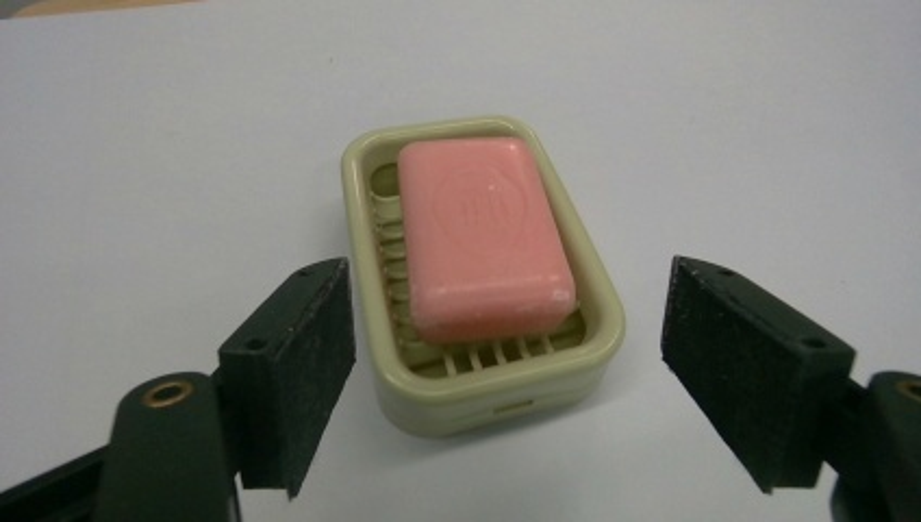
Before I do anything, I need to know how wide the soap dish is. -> 0.084 m.
